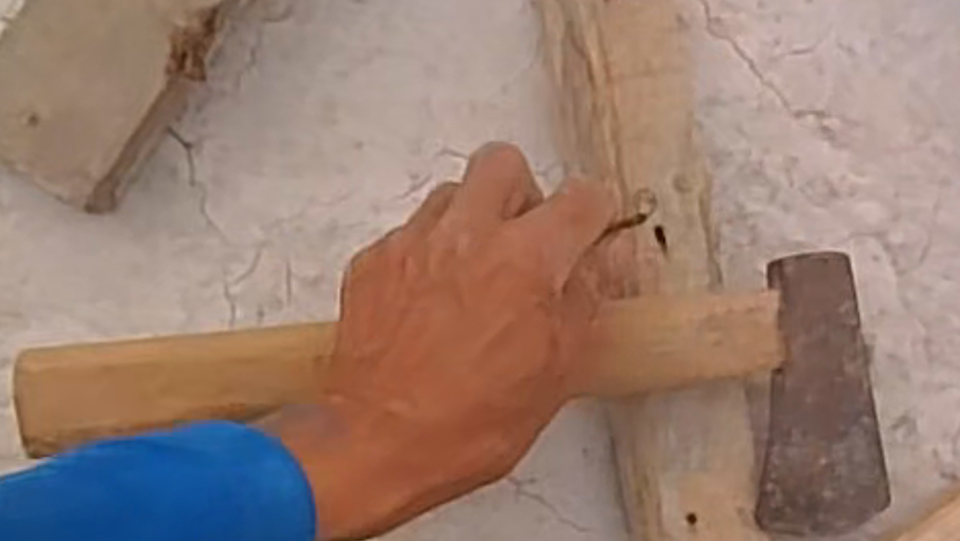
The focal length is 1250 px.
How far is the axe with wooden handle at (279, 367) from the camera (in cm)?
50.4
